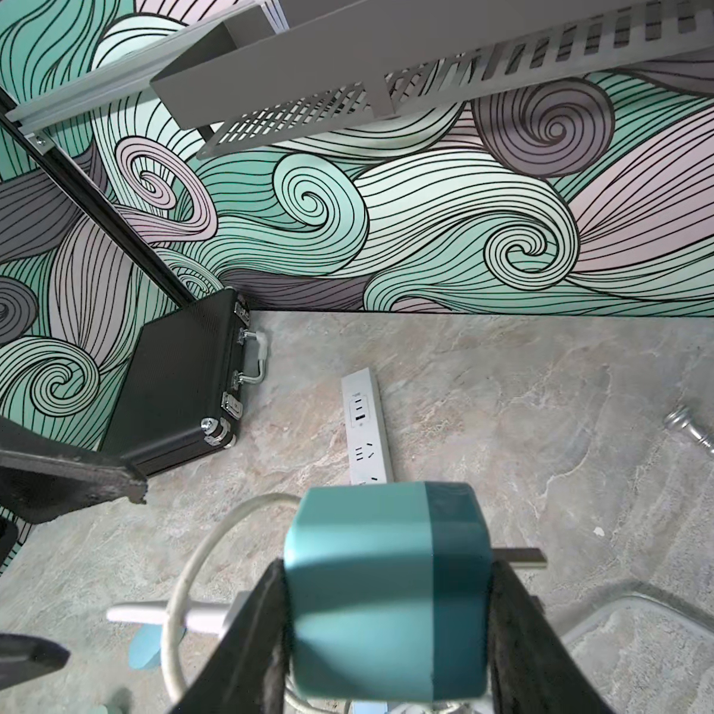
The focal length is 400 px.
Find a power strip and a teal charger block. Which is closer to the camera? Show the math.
Power strip: at (370, 464), depth ≈ 46.4 cm
Teal charger block: at (386, 548), depth ≈ 8.4 cm
Compare the depths: 8.4 < 46.4
Closer to the camera: teal charger block
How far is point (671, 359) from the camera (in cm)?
44.9
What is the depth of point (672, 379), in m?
0.436
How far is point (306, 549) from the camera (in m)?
0.085
